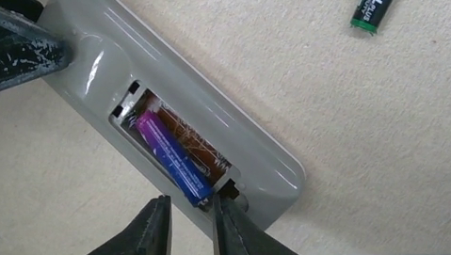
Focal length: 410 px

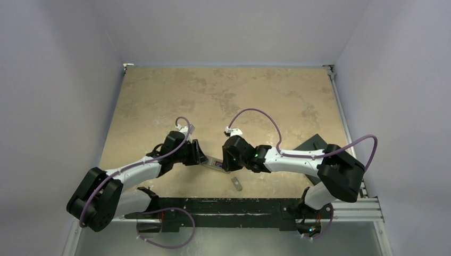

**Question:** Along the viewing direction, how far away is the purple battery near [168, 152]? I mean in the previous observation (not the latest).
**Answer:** 15.8 centimetres

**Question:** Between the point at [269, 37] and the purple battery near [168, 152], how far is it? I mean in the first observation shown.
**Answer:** 6.0 centimetres

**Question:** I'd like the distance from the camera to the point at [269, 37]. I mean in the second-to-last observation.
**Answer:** 16.3 centimetres

